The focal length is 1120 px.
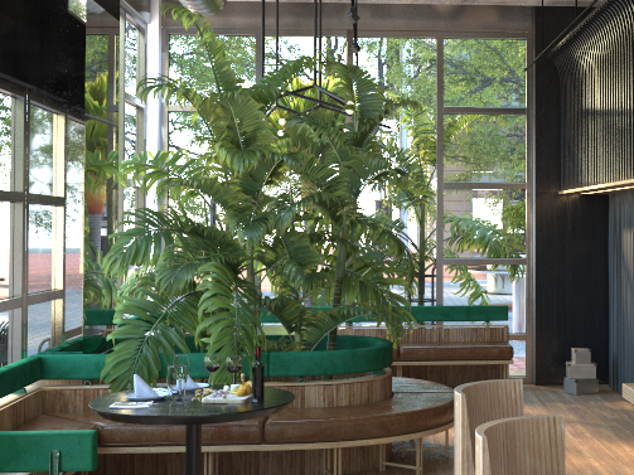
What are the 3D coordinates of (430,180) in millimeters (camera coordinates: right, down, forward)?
(1219, -609, 11970)

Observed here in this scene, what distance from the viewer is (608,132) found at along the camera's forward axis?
9337 mm

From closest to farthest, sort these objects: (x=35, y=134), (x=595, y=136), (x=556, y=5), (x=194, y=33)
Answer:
(x=35, y=134) < (x=595, y=136) < (x=556, y=5) < (x=194, y=33)

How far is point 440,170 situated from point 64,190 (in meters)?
5.06

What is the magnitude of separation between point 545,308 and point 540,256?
0.55 m

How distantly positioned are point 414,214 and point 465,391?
7.99 meters

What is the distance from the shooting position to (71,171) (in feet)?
25.7

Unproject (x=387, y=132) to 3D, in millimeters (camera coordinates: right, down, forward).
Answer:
(758, -1123, 11986)

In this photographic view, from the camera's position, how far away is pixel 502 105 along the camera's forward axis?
11922 millimetres

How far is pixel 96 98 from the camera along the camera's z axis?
8.15 meters

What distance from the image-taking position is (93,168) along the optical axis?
8.11 metres

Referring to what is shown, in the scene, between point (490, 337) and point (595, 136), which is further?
point (490, 337)

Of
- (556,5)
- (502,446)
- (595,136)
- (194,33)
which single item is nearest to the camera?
(502,446)

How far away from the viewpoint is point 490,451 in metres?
3.25

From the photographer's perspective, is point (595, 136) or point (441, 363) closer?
point (595, 136)

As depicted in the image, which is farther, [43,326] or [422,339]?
[422,339]

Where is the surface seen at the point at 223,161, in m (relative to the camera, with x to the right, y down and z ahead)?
(-0.69, -0.57, 8.61)

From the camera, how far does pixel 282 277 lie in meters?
9.04

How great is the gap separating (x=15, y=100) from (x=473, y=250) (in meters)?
5.65

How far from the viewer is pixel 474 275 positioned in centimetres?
1196

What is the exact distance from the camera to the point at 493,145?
11.9 meters

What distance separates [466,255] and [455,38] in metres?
2.34

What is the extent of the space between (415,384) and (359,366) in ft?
3.25
